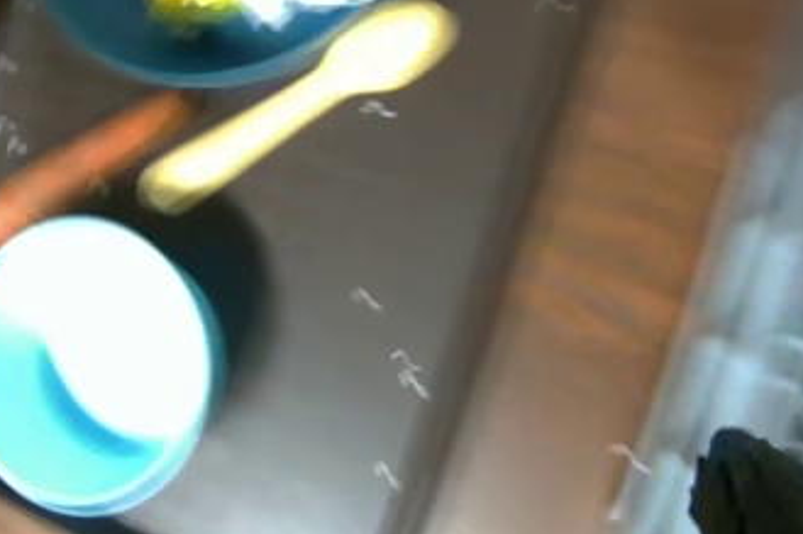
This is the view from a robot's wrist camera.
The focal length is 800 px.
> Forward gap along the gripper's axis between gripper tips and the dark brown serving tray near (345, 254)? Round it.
24 cm
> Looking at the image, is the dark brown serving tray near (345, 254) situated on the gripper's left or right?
right
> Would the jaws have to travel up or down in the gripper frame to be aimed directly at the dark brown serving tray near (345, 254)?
down
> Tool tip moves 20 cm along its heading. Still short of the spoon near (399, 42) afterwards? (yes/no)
yes
